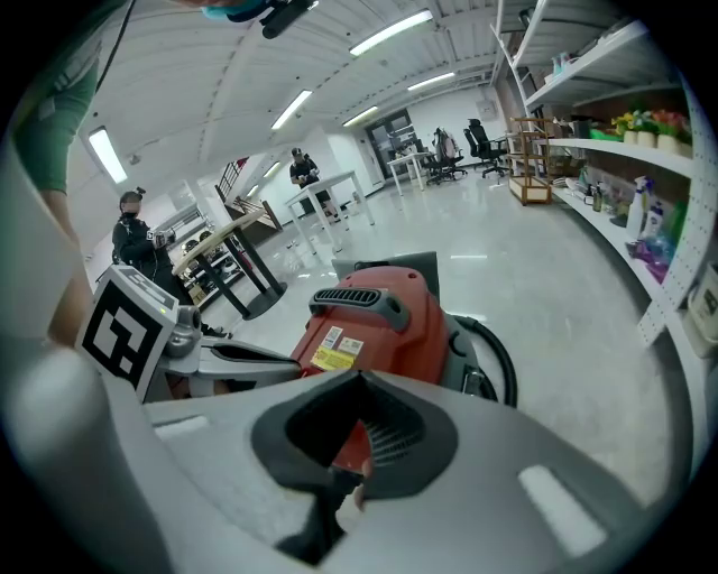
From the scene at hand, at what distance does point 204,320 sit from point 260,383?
3.16 meters

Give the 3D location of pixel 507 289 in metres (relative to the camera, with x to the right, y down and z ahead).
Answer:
(0.650, 0.011, 0.616)

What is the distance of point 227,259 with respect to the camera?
298.1 centimetres

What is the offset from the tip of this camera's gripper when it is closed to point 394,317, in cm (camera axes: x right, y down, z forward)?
(4.1, -2.2, 6.5)

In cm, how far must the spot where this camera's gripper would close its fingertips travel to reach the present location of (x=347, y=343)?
8.7

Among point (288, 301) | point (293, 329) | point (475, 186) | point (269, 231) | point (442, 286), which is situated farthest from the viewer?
point (269, 231)

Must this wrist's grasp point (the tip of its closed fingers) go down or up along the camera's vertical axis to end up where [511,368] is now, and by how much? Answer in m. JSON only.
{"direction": "down", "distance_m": 0.181}

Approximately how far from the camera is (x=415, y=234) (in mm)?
1429

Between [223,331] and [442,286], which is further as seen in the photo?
[223,331]

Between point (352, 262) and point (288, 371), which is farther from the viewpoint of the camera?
point (352, 262)

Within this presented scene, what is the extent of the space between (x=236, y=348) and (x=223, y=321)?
7.103ft

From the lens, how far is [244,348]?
6.45 inches

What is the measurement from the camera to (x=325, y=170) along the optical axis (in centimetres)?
451.5

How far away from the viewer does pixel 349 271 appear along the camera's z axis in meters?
0.42

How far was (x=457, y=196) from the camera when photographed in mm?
1955

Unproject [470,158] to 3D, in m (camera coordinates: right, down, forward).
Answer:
(3.408, -4.034, 3.979)

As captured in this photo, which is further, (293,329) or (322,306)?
(293,329)

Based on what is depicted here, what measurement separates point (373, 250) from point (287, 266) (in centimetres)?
133.8

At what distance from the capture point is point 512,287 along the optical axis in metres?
0.61

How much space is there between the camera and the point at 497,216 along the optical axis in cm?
113.9

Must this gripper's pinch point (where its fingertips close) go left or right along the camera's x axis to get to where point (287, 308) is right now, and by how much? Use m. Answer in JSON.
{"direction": "left", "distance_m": 0.574}

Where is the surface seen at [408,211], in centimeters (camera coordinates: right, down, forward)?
(64.1, -103.2, 213.2)

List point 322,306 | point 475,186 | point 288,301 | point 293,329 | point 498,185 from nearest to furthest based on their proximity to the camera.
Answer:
point 322,306
point 293,329
point 288,301
point 498,185
point 475,186

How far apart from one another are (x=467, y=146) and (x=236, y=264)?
702.9 centimetres

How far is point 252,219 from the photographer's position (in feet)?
3.88

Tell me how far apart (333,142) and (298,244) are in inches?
140.30

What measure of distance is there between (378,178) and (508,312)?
6.82m
